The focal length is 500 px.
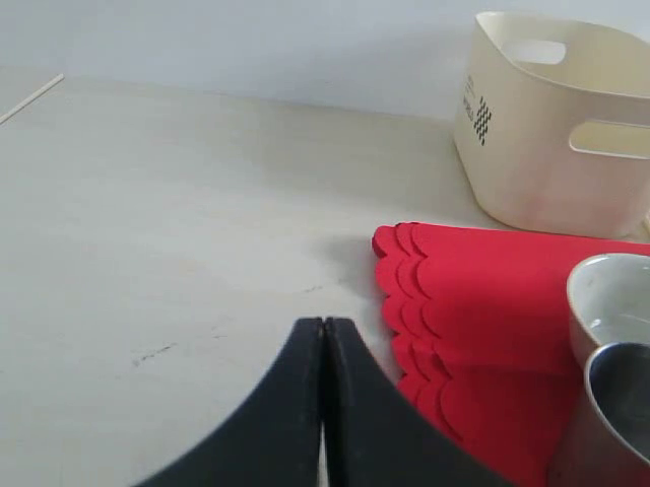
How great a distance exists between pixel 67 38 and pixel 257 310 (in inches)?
19.55

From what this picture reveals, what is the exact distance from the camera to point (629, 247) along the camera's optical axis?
17.13 inches

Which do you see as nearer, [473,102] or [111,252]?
[111,252]

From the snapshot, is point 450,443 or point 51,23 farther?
point 51,23

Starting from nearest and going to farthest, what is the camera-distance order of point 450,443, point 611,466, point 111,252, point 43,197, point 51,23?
point 450,443
point 611,466
point 111,252
point 43,197
point 51,23

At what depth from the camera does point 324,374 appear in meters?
0.10

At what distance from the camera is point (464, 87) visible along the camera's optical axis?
570mm

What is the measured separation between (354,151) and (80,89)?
1.179ft

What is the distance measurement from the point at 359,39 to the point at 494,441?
19.17 inches

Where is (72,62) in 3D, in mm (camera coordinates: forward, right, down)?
(660, -327, -208)

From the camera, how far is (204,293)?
368 millimetres

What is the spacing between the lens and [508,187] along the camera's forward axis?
17.77 inches

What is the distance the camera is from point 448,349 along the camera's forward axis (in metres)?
0.33

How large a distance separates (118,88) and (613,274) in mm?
593

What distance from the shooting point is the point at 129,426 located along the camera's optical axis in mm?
280

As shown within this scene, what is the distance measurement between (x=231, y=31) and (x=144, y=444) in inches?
19.68

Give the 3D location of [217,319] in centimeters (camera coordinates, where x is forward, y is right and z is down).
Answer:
(34.9, -7.3, 6.8)

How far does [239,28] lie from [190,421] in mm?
487

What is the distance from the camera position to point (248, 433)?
0.230 ft

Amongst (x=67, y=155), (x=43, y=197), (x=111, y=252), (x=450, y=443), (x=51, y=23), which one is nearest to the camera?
(x=450, y=443)

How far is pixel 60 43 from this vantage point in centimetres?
64.7

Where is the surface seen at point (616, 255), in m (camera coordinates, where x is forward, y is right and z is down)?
(0.327, 0.190, 0.022)

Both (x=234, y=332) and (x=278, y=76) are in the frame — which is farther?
(x=278, y=76)
